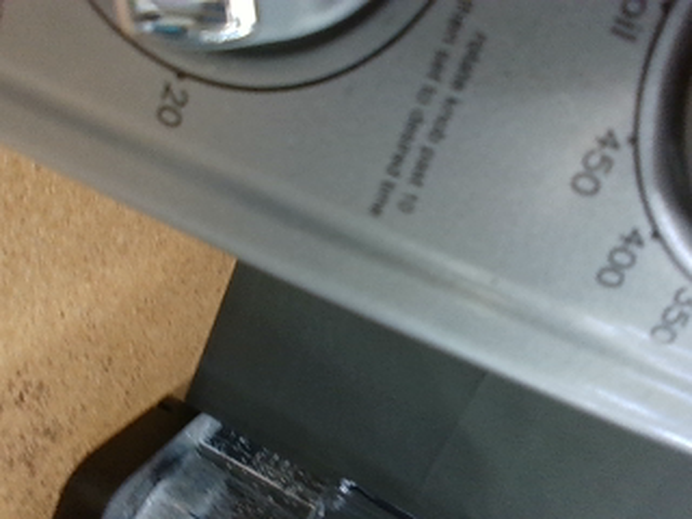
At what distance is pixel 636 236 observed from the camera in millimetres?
63

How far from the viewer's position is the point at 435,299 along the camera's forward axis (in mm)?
69

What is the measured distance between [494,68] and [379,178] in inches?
0.58

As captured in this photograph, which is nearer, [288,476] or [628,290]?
[628,290]

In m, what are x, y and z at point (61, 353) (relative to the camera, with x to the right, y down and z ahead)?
(-0.138, 0.045, 0.312)

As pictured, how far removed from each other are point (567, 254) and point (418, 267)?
15mm

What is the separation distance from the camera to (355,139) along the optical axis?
2.55 inches

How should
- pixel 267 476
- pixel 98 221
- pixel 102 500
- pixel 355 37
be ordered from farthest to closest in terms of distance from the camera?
pixel 267 476 > pixel 102 500 > pixel 98 221 > pixel 355 37

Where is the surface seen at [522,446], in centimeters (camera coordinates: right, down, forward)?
(11.2, 12.8, 44.7)

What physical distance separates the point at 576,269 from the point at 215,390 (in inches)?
19.00

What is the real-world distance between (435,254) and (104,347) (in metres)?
0.320

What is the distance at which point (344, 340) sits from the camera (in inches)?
18.50

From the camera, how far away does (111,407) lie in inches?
15.67

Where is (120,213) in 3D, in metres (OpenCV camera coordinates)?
(-0.107, -0.020, 0.300)

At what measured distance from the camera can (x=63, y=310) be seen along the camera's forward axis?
29.5cm

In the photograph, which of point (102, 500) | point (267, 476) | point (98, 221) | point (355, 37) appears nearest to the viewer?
point (355, 37)

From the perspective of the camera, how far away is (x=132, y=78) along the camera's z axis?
67 mm

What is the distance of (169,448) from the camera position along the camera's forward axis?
1.425ft

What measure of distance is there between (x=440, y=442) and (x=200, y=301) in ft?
0.637

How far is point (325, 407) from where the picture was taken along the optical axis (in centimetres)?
49.2

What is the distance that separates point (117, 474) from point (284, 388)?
0.455 feet

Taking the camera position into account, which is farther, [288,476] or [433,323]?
[288,476]

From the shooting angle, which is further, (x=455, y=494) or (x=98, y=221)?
(x=455, y=494)
